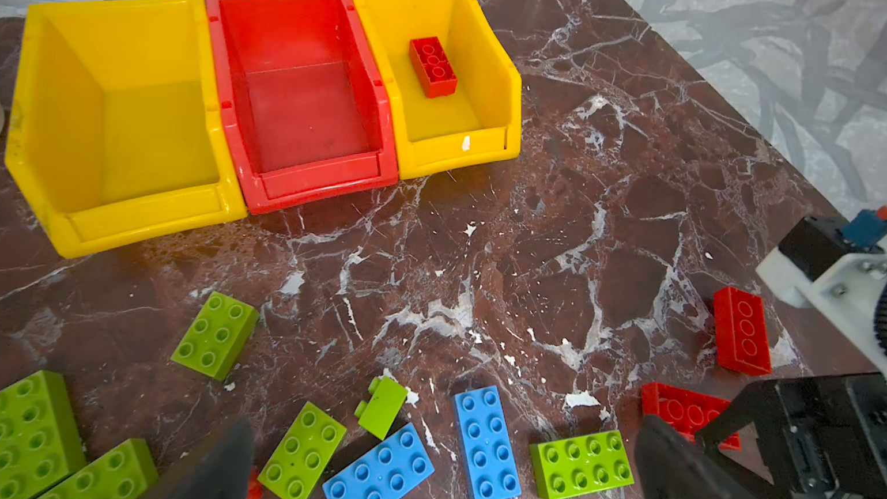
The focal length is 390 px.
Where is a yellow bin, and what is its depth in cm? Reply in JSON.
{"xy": [119, 165], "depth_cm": 32.8}
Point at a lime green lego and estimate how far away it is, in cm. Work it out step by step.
Pixel: (31, 435)
Opposite edges: (13, 384), (44, 491)
Size in the image = sqrt((44 - 13)^2 + (491 - 384)^2) = 111 px
True size: about 6.2 cm
Distance = focal length * true size / size in the image = 390 * 6.2 / 111 = 21.8 cm
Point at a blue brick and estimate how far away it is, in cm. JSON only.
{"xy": [388, 472], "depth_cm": 24.7}
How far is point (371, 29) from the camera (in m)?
0.34
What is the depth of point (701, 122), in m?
0.47
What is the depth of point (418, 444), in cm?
25.6
